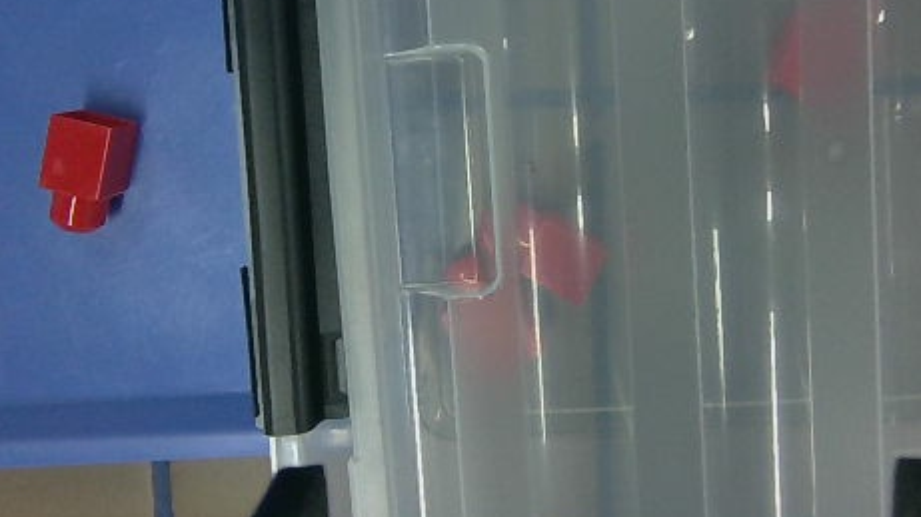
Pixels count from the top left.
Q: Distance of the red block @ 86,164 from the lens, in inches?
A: Estimated at 17.9 inches.
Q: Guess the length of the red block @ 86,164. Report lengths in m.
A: I'd guess 0.061 metres.
